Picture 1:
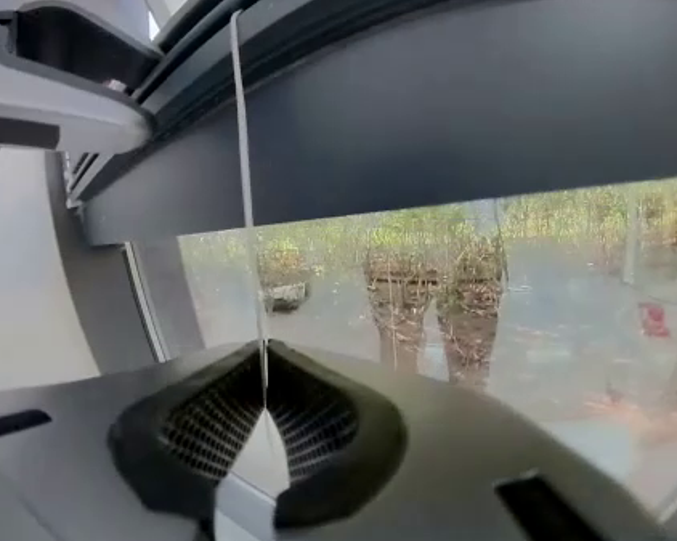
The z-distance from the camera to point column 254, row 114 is 0.08 meters.
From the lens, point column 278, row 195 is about 0.10 meters away.
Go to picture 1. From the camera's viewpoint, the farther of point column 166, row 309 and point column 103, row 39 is point column 166, row 309.
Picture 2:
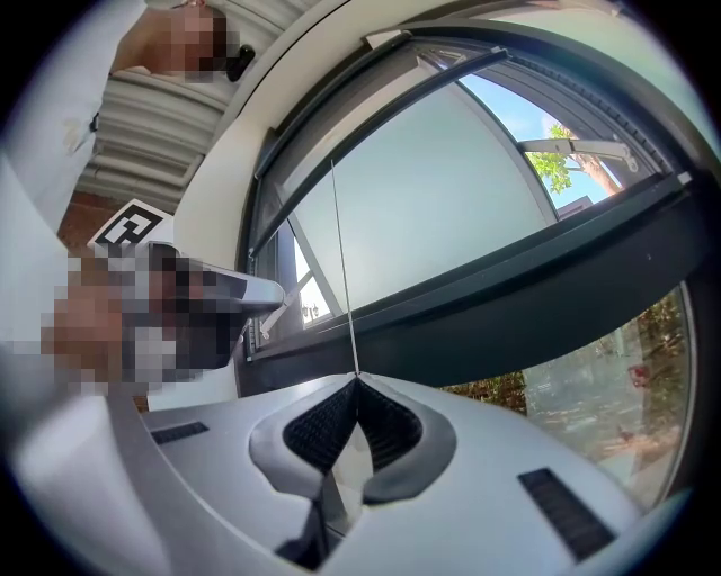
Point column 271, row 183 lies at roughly 0.67 meters from the camera.
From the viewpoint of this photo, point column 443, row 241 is 0.45 meters away.
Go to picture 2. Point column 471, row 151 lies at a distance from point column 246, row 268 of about 0.76 meters.
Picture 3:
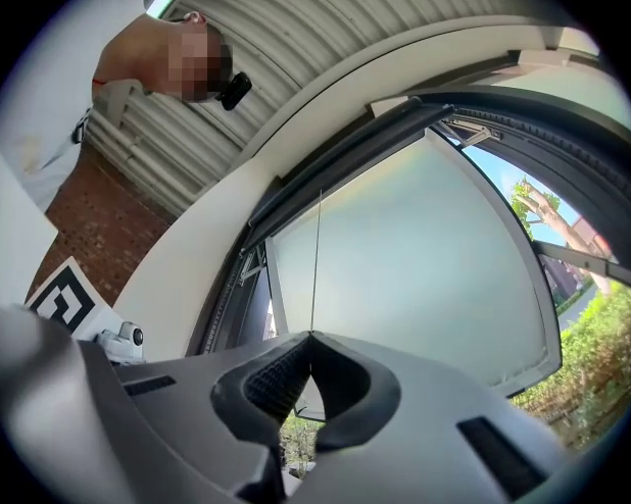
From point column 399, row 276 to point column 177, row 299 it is 0.67 meters.
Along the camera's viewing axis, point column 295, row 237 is 0.66 meters out.
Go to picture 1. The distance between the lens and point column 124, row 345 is 0.36 meters.
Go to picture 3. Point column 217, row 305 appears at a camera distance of 0.43 meters.
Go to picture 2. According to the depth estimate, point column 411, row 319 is 0.15 meters from the camera.
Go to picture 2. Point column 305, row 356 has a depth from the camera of 0.26 meters.
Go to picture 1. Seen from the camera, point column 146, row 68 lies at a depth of 0.07 meters.
